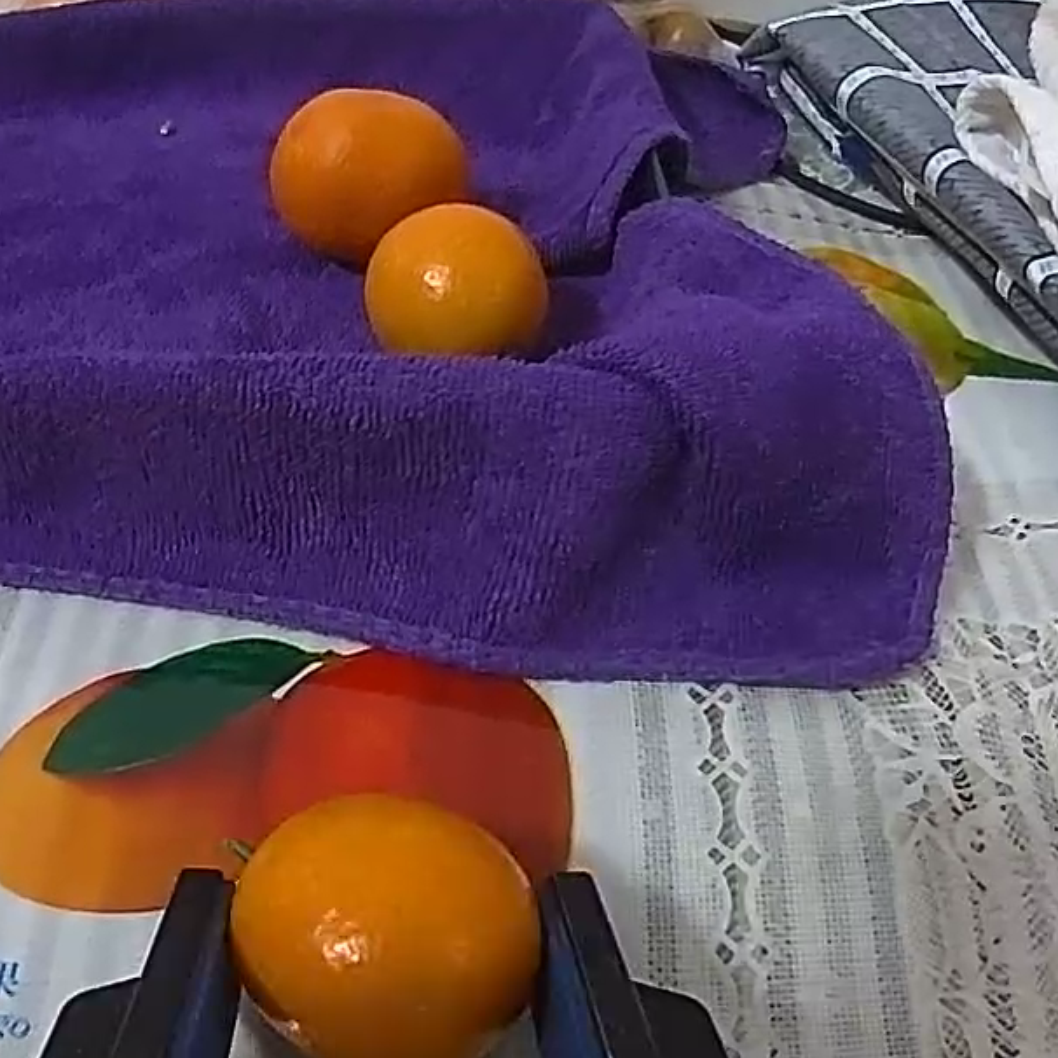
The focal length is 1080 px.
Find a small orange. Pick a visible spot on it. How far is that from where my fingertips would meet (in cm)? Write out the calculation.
Where the fingertips would meet: pixel (393, 927), depth ≈ 12.9 cm
Small orange: pixel (386, 962), depth ≈ 10.0 cm
Ahead = object depth − fingertip depth = 10.0 − 12.9 = -2.9 cm
Right of the fingertips ≈ -0.1 cm
Down from the fingertips ≈ -0.5 cm
Straight-line distance = √(ahead² + right² + down²) = √((-2.9)² + (-0.1)² + (-0.5)²) = 2.9 cm
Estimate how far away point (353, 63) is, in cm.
28.4
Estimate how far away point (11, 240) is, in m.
0.244
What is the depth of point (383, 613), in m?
0.159
